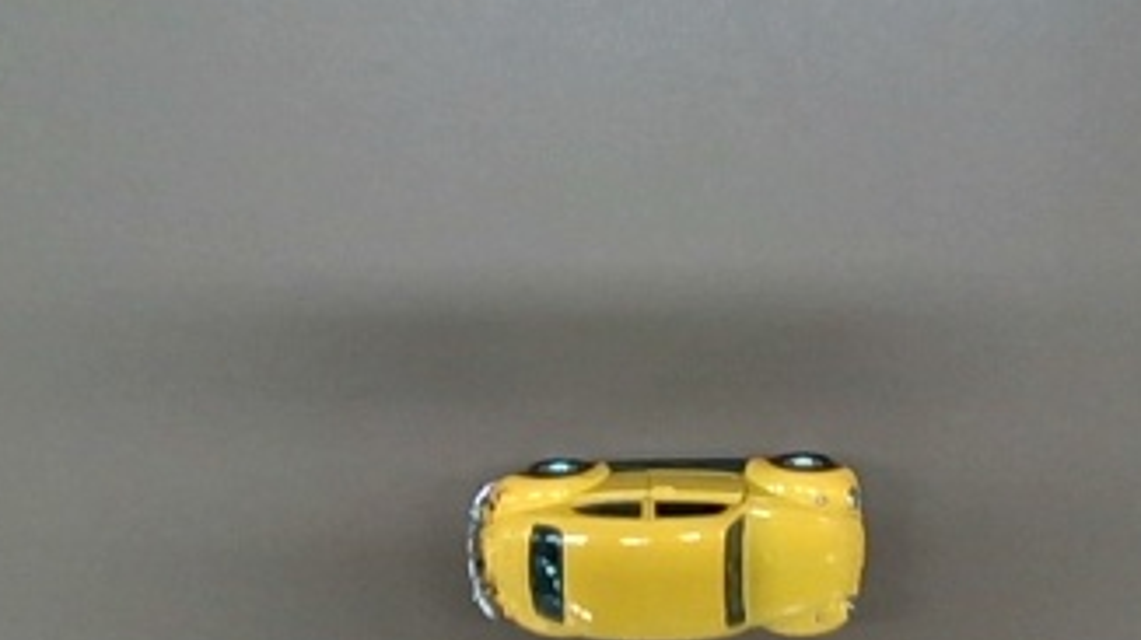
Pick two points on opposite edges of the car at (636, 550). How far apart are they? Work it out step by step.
Physical span ~ 11.0 cm
Endpoints: (467, 553), (865, 546)
Apparent span = sqrt((865 - 467)**2 + (553 - 546)**2) = 398 px
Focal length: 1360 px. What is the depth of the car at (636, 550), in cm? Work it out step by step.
Depth = focal length * physical span / apparent span = 1360 * 11.0 / 398 = 37.6 cm
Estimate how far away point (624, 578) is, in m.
0.35
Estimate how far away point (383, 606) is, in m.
0.39
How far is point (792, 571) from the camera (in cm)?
36.4
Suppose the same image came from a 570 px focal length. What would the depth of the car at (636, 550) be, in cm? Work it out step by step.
Depth = focal length * physical span / apparent span = 570 * 11.0 / 398 = 15.8 cm
